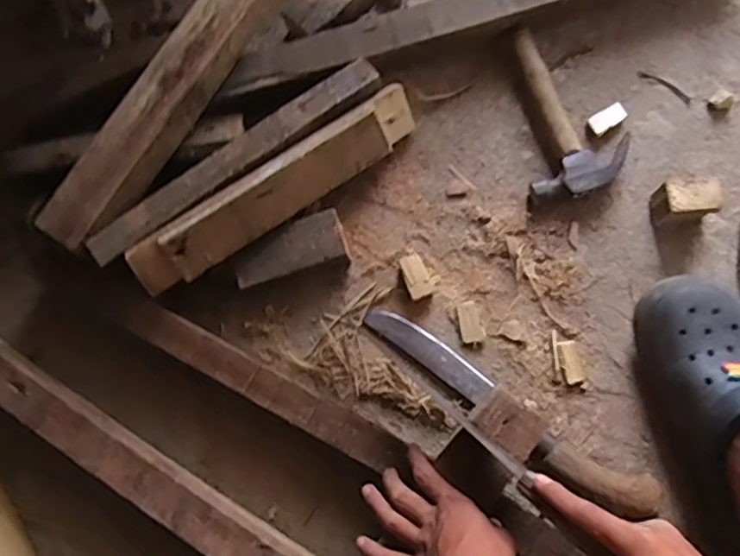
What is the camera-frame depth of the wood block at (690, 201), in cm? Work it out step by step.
Edges: (648, 205), (723, 192)
Actual size across the view ≈ 8.5 cm
Apparent size = √((723 - 648)² + (205 - 192)²) = 76 px
Focal length ≈ 620 px
Depth = focal length · actual size / apparent size = 620 · 8.5 / 76 = 69.3 cm
